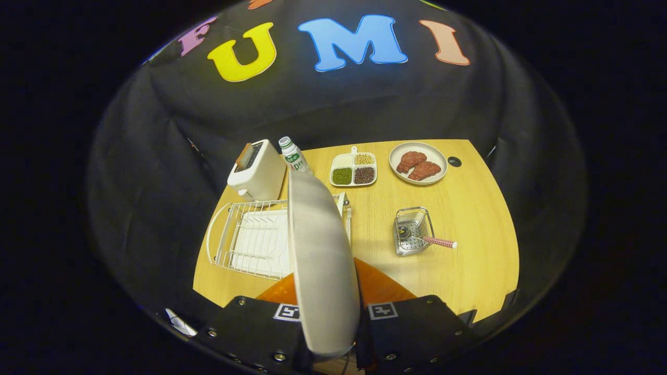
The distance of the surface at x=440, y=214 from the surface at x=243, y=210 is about 648 millimetres.
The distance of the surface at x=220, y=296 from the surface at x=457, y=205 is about 838 millimetres.
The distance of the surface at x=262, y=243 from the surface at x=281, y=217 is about 114 millimetres.
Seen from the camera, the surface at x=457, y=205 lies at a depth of 419 millimetres.
